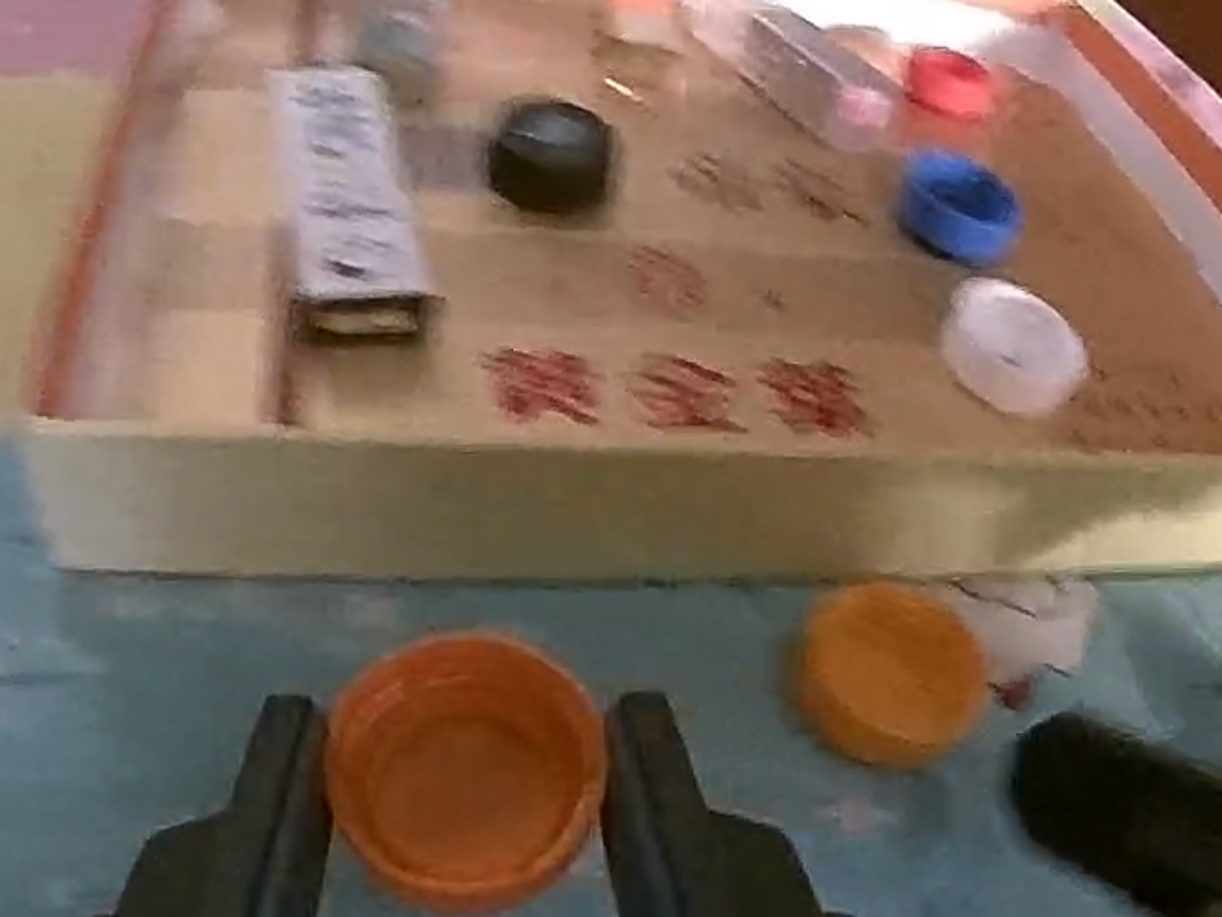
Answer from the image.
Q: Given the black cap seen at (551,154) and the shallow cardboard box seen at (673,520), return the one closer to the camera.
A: The shallow cardboard box is closest.
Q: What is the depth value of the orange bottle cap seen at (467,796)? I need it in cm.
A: 12 centimetres or so.
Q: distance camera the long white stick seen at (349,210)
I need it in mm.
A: The depth is 222 millimetres.
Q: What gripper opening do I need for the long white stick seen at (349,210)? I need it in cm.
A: The long white stick seen at (349,210): about 3 centimetres.
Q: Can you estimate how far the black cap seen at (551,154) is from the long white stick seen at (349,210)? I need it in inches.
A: Looks like 2 inches.
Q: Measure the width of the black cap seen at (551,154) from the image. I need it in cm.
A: Around 3 centimetres across.
